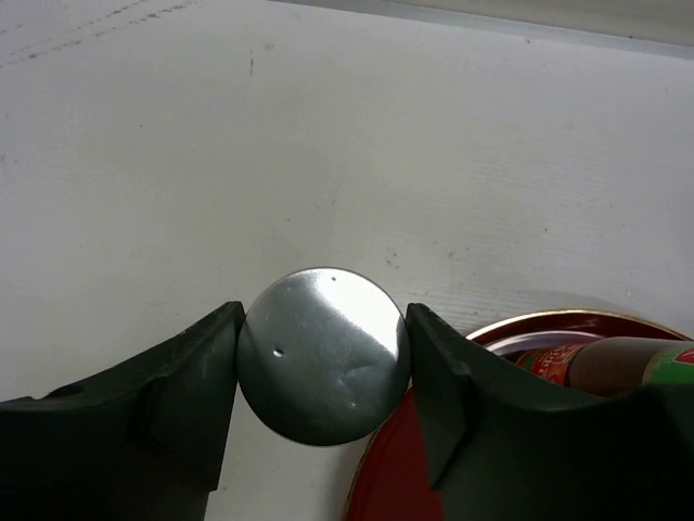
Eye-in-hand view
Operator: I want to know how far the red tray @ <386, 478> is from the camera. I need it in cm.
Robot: Around 25.9 centimetres.
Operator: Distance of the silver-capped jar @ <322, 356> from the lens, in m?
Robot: Around 0.127 metres.
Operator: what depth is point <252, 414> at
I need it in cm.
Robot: Around 27.2 centimetres.
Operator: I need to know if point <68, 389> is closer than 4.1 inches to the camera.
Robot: Yep.
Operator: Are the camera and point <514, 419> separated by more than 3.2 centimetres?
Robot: Yep.
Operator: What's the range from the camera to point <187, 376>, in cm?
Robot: Around 9.5 centimetres.
